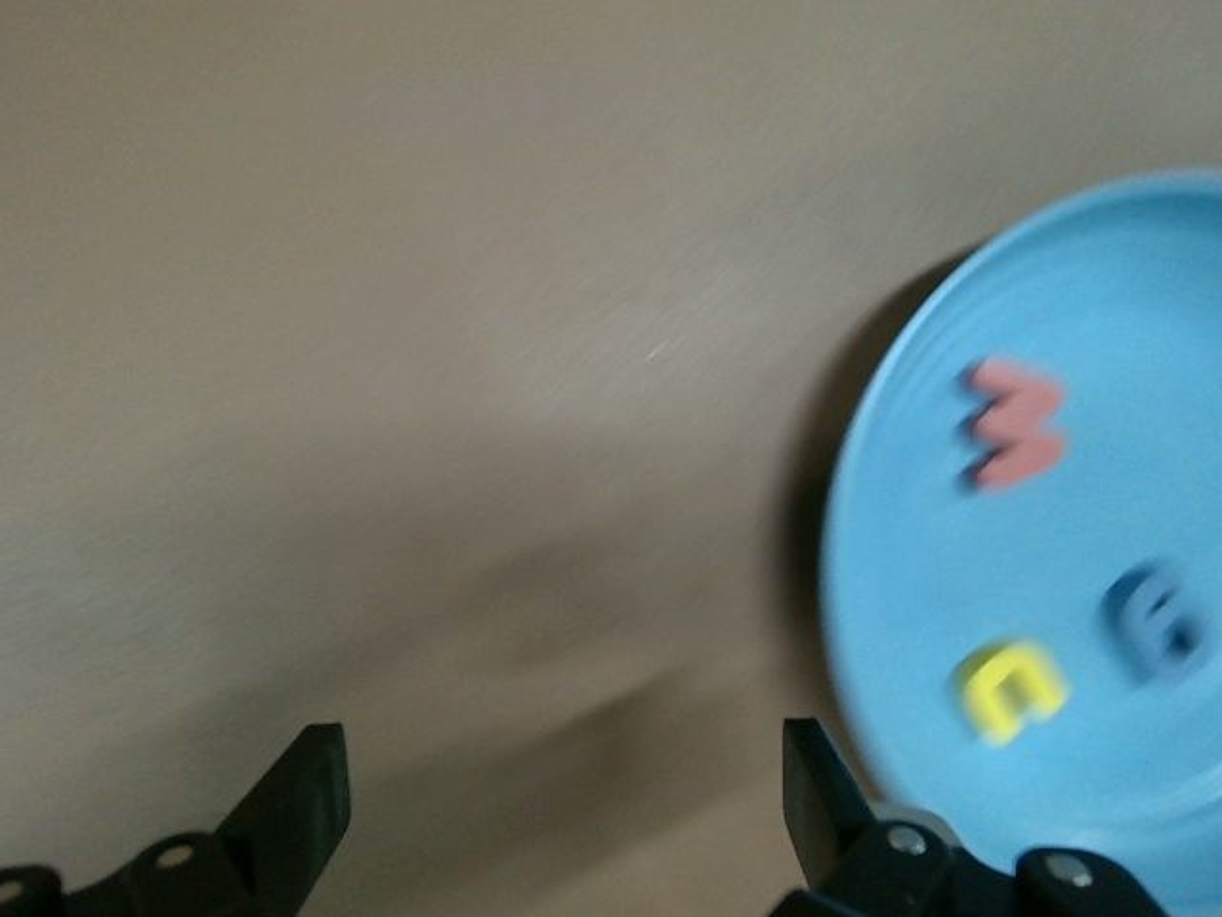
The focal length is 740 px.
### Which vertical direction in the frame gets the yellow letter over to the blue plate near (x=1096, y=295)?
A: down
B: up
B

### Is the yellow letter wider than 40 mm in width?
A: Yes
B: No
B

